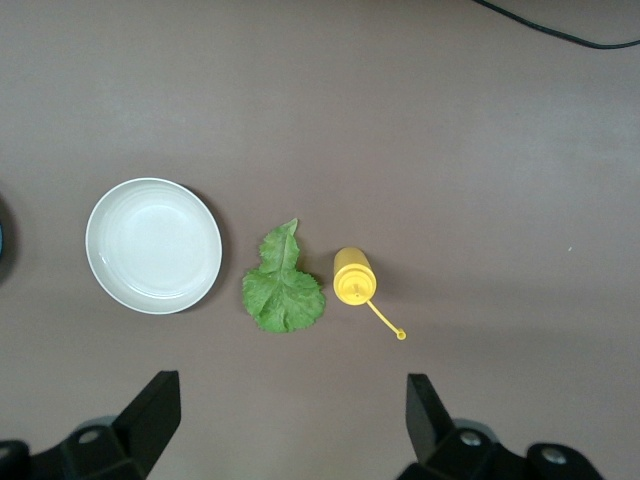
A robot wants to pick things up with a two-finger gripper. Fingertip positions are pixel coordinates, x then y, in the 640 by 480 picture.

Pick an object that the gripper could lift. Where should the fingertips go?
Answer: [[325, 287], [383, 275]]

